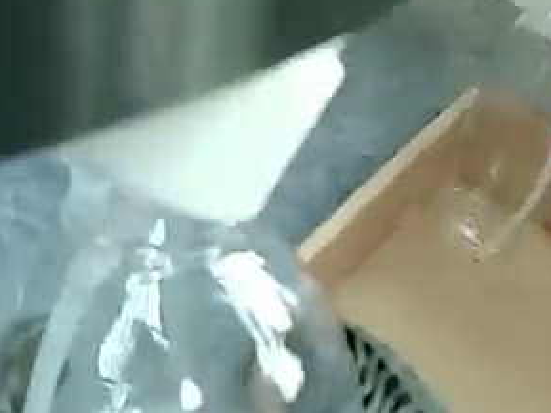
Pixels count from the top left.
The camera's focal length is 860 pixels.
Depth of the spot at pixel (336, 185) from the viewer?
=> 13.6 in
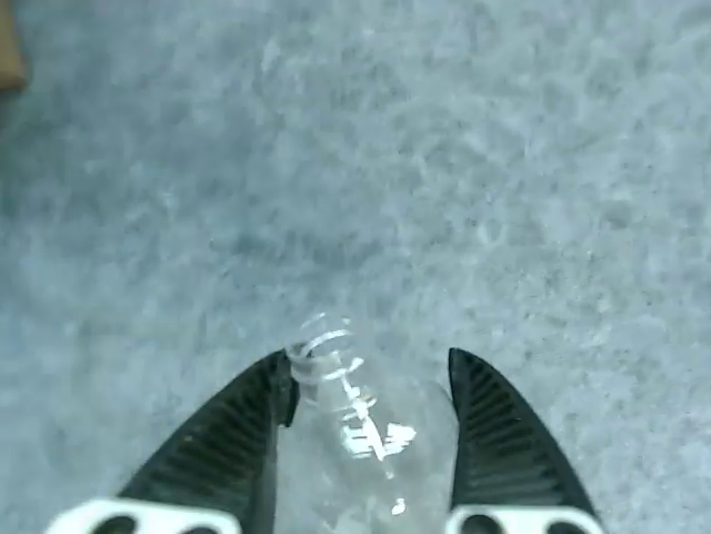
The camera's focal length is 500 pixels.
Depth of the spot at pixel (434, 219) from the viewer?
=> 5.6 in
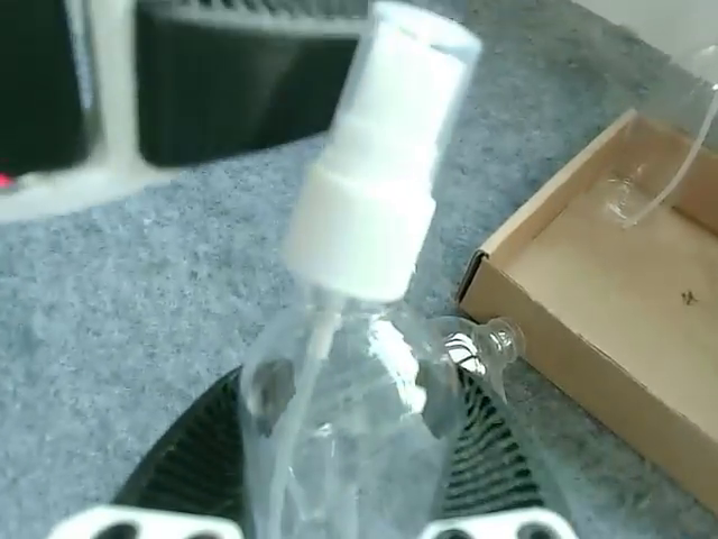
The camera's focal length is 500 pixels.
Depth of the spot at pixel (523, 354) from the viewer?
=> 8.7 in
